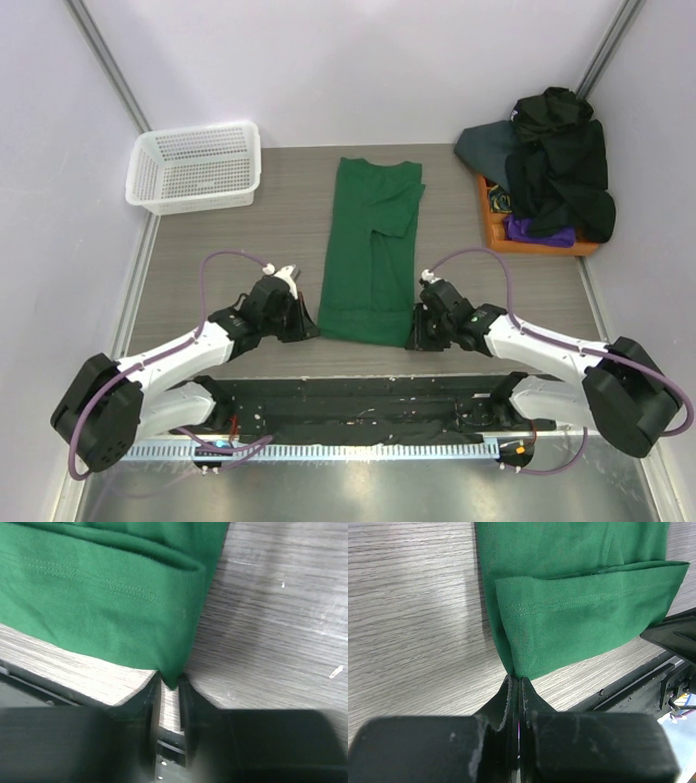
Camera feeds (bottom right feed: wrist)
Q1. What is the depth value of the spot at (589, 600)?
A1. About 0.199m.

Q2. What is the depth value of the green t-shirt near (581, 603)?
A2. About 0.195m.

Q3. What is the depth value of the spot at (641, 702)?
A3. About 0.354m.

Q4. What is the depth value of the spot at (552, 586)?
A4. About 0.175m.

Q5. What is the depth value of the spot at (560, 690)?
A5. About 0.230m.

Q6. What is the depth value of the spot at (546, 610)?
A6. About 0.177m.

